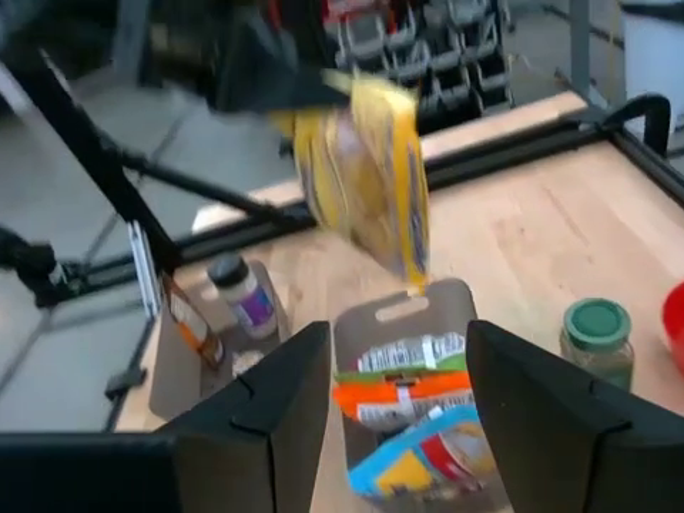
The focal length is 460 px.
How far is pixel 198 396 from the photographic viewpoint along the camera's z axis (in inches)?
21.72

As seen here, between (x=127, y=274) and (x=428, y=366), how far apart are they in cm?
65.5

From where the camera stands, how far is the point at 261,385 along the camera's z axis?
0.072 metres

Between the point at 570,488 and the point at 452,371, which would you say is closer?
the point at 570,488

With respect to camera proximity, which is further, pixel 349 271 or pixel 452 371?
pixel 349 271

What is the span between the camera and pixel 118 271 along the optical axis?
84.4cm

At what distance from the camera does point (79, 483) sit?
36mm

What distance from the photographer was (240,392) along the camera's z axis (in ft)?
0.228

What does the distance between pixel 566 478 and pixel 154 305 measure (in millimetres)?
734

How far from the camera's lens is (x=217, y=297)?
2.011 feet

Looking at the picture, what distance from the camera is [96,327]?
2.323 meters

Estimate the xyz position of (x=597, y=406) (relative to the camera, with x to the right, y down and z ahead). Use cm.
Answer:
(3.6, 2.1, 6.3)

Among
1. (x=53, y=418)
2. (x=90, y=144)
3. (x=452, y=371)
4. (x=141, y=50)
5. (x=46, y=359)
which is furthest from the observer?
(x=46, y=359)

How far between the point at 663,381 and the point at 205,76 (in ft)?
1.427

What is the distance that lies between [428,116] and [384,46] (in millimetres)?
396

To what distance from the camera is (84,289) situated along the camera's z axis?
843 mm

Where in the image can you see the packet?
(365, 171)

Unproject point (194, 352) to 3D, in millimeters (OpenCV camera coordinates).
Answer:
(-185, 121, 583)
